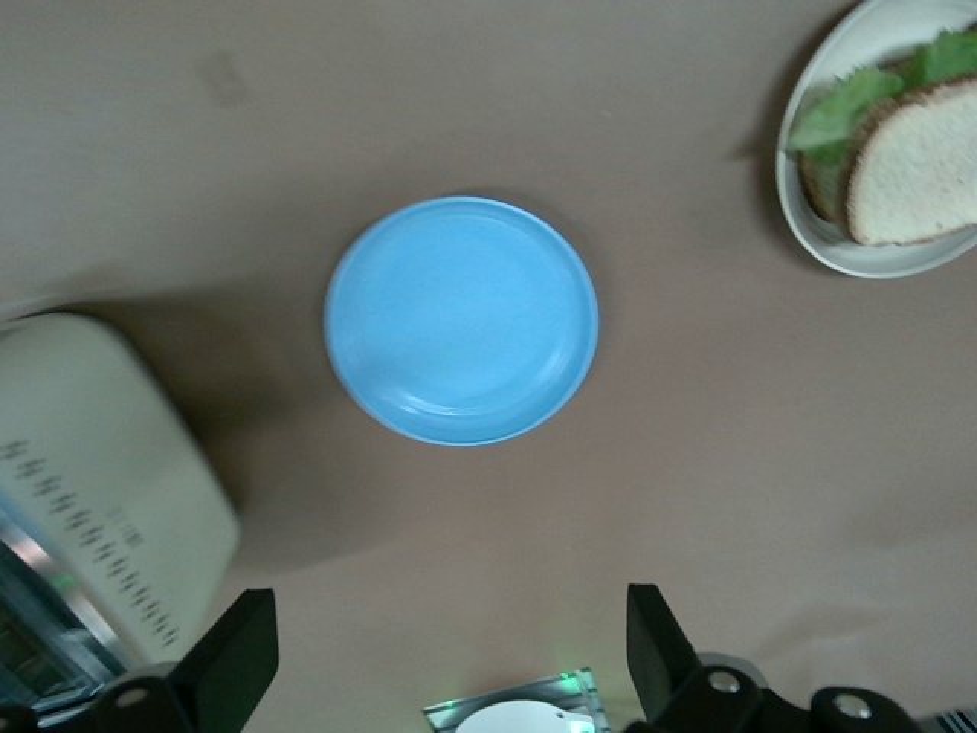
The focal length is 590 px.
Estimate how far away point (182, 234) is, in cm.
41.9
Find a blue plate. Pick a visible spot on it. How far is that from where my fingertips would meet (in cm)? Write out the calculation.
Where the fingertips would meet: at (456, 596), depth: about 16.4 cm
Blue plate: at (463, 304), depth: about 45.0 cm
Ahead = object depth - fingertip depth = 45.0 - 16.4 = 28.6 cm
Right of the fingertips: about -1.3 cm
Down from the fingertips: about -11.4 cm
Distance = sqrt(ahead^2 + right^2 + down^2) = sqrt(28.6^2 + (-1.3)^2 + (-11.4)^2) = 30.8 cm
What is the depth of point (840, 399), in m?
0.52
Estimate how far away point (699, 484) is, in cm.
55.3
